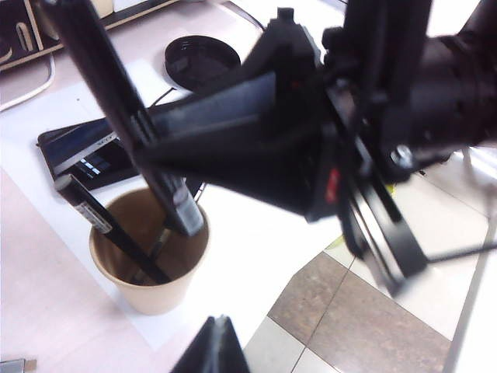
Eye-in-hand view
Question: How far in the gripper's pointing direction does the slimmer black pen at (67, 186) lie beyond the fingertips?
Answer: Something like 4.3 inches.

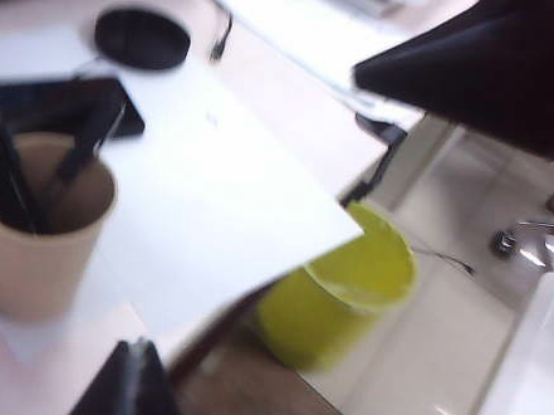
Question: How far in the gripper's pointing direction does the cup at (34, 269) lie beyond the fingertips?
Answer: Something like 6.4 inches.

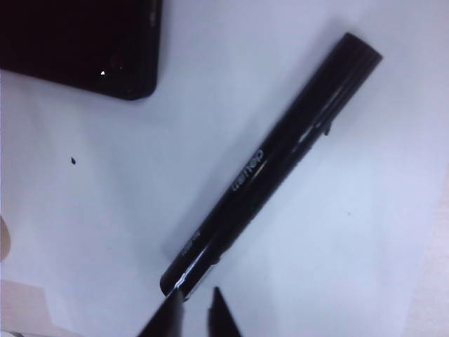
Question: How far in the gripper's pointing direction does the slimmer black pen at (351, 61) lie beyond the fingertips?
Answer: Something like 1.8 inches.

